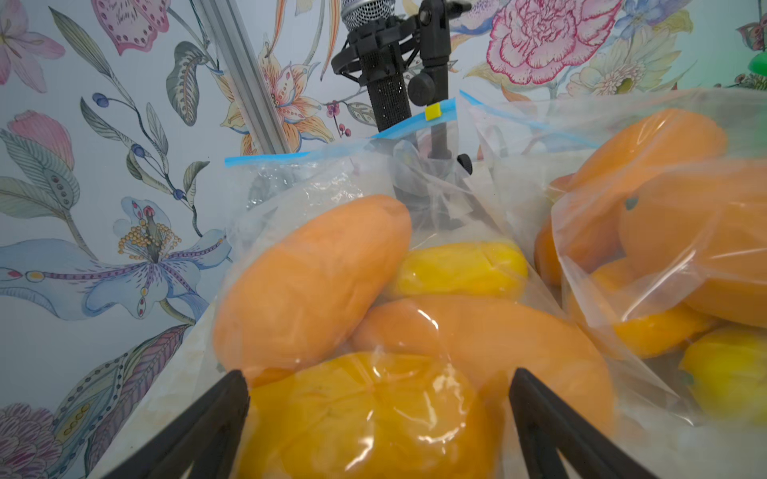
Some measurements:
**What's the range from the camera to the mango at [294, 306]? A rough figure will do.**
Its depth is about 11cm.

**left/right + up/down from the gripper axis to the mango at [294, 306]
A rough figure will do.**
Jog 4cm left and 1cm up.

